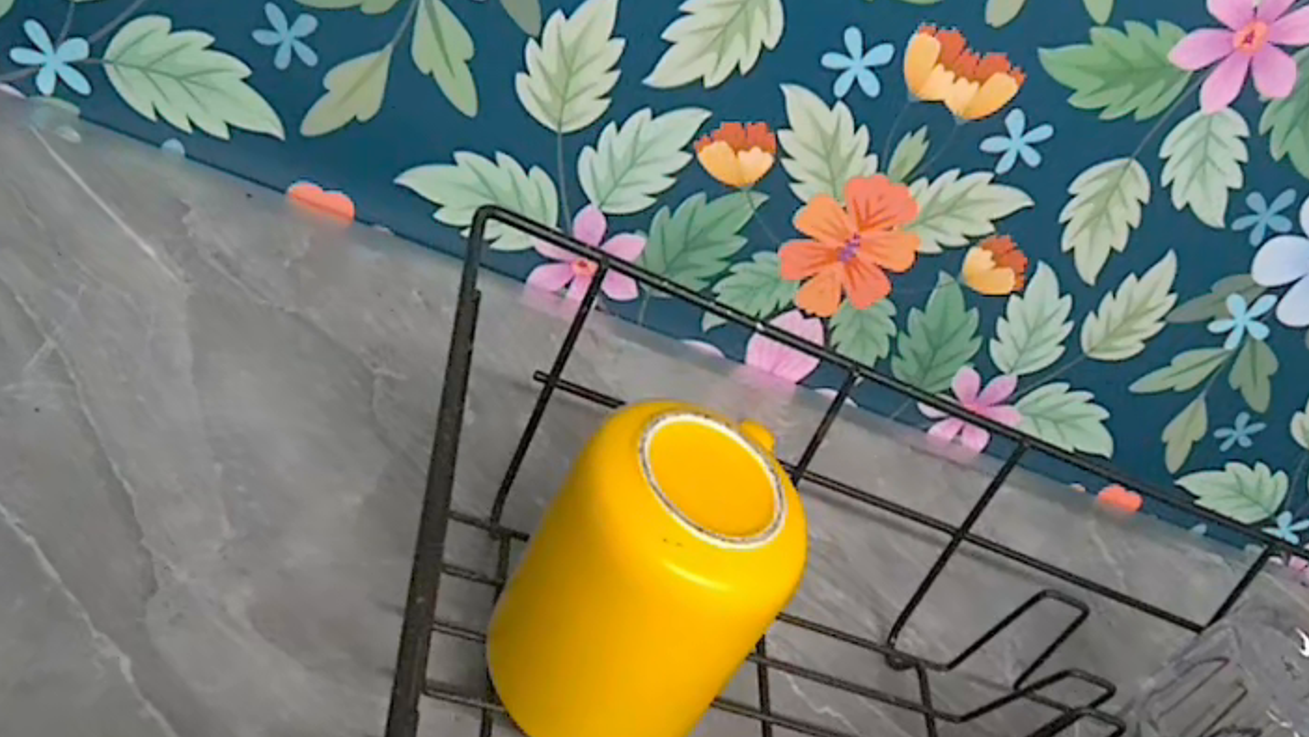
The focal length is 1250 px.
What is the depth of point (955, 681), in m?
0.579
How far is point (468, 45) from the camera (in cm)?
56.9
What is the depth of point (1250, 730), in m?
0.494
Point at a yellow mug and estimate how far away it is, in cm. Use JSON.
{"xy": [666, 551], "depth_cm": 36.8}
